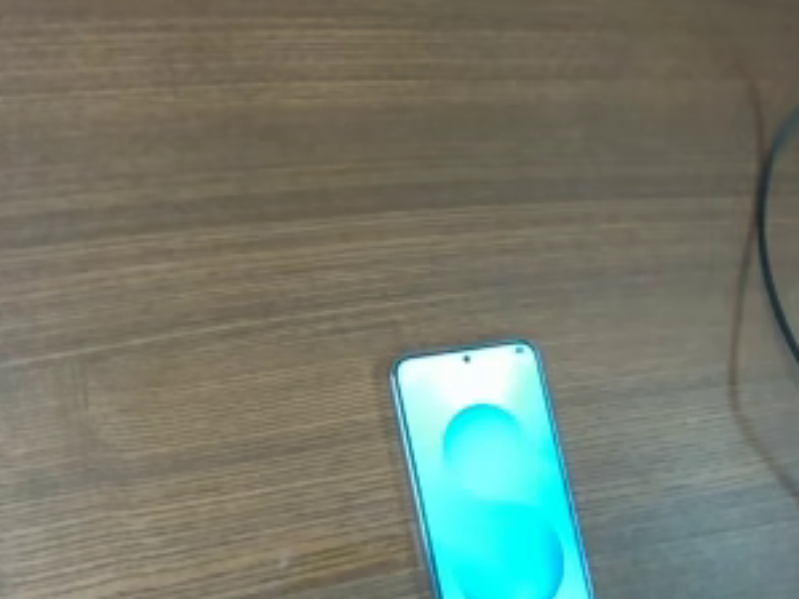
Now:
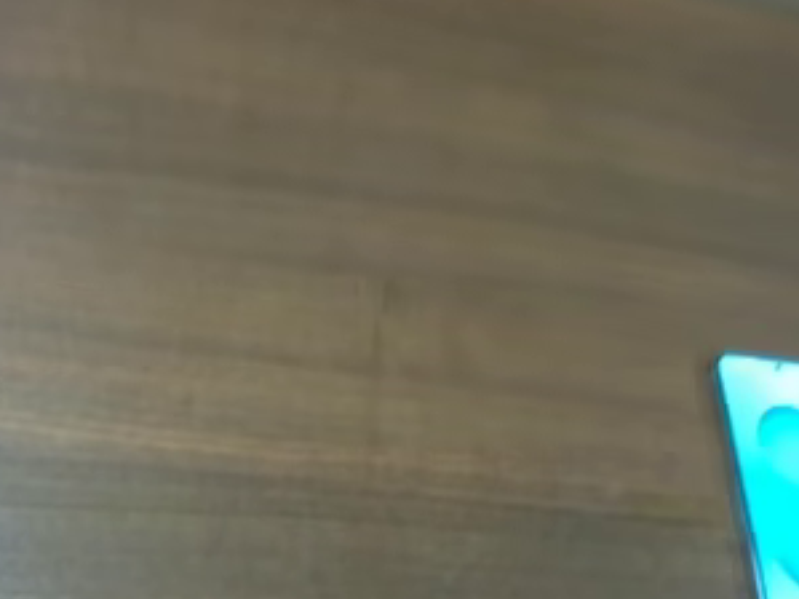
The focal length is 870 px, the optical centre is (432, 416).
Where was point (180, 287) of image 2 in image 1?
out of view
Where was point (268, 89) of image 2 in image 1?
out of view
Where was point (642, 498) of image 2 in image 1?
[317, 559]
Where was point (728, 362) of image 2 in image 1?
[408, 367]
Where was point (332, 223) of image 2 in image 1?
out of view
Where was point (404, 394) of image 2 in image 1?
[27, 516]
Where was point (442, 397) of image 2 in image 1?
[73, 505]
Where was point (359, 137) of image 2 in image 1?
out of view
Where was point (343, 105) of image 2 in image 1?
out of view
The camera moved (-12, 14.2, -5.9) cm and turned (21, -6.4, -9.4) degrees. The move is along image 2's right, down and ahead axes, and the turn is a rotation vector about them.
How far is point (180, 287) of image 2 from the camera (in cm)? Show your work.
Same point in image 1: out of view, so can't triangulate
Estimated depth: about 36.7 cm
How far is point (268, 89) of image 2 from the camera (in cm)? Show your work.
Same point in image 1: out of view, so can't triangulate
Estimated depth: about 43.7 cm
